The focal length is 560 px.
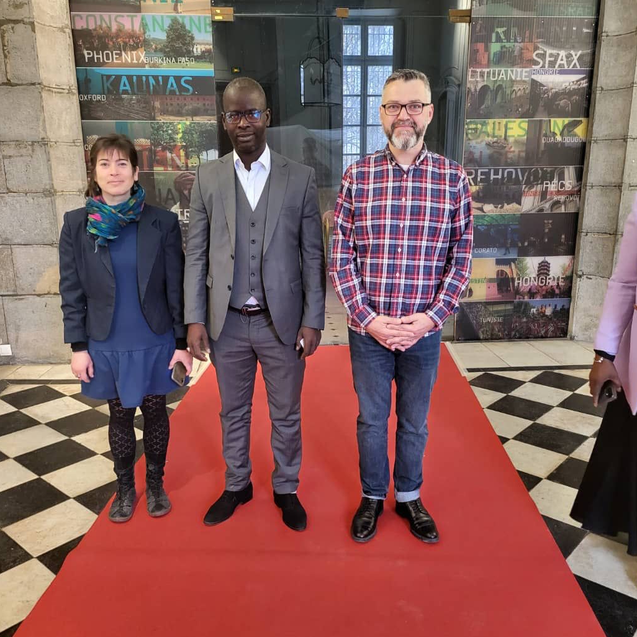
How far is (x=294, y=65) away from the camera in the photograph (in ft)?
15.5

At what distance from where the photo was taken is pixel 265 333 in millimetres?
2249

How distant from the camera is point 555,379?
434 cm

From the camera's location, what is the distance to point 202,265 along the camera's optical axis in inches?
87.2

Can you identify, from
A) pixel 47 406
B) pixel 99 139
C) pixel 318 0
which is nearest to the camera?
pixel 99 139

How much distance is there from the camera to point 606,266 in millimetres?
5016

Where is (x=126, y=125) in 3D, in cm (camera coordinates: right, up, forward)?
(-160, 161, 469)

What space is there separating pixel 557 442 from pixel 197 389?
2.42m

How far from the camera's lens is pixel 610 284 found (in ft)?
6.82

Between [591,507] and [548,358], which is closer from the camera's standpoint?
[591,507]

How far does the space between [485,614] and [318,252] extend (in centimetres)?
143

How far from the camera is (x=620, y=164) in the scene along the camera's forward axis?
15.7 feet

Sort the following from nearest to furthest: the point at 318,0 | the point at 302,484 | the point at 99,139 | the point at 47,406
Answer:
1. the point at 99,139
2. the point at 302,484
3. the point at 47,406
4. the point at 318,0

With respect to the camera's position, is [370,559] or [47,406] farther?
[47,406]

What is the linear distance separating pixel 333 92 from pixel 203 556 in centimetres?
393

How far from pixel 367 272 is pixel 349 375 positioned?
7.31ft

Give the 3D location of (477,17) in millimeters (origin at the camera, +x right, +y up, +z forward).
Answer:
(1333, 2533, 4715)

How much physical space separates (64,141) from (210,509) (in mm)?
3429

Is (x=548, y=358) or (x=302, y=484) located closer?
(x=302, y=484)

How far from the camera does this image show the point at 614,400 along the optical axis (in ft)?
7.05

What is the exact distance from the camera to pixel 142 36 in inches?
179

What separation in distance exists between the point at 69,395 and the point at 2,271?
4.28 feet

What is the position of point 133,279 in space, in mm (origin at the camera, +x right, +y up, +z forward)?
(-737, 154, 2238)
